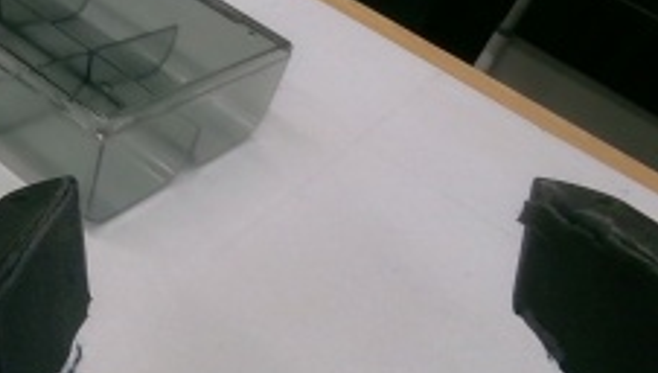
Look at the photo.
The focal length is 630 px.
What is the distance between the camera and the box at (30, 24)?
0.296 m

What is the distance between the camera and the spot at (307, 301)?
0.234 m

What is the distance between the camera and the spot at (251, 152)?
0.295 m

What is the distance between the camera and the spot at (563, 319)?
0.094 m

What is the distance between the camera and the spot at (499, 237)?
0.323 m

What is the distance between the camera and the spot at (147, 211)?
0.237 m

